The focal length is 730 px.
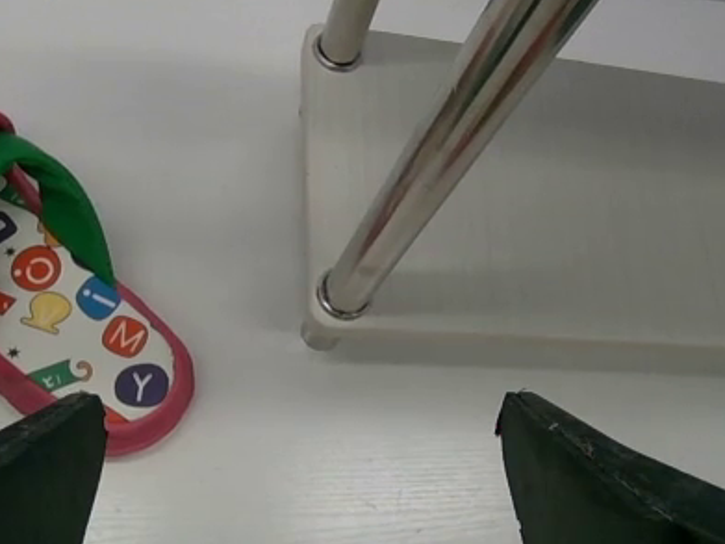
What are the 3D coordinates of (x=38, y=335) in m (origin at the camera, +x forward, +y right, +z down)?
(0.363, -0.167, 0.032)

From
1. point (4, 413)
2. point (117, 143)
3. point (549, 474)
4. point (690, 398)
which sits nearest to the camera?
point (549, 474)

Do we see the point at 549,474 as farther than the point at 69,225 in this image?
No

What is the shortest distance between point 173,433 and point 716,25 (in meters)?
0.579

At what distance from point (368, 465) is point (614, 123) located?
0.905 feet

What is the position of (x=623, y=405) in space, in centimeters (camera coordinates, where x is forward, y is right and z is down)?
(48.3, 17.3, 8.9)

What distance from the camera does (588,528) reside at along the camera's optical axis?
0.101 metres

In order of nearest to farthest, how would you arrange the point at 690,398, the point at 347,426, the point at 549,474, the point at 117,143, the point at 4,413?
the point at 549,474 < the point at 4,413 < the point at 347,426 < the point at 117,143 < the point at 690,398

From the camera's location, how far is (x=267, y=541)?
388mm

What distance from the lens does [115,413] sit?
358 mm

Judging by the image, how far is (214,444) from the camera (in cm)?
40.1

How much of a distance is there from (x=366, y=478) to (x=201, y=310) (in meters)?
0.139

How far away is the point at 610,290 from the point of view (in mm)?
438

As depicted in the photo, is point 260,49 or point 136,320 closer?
point 136,320

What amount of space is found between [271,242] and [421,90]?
0.132 metres

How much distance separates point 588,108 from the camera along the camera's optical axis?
0.493m

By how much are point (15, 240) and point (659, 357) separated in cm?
41.7

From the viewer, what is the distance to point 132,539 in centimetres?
37.0

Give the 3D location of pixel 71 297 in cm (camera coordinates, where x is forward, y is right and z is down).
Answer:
(37.6, -15.4, 1.4)

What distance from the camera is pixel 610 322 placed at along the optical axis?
0.428 m

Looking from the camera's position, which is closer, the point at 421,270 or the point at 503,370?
the point at 421,270

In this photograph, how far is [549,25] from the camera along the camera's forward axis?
198 mm

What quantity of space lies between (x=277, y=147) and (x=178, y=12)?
123mm
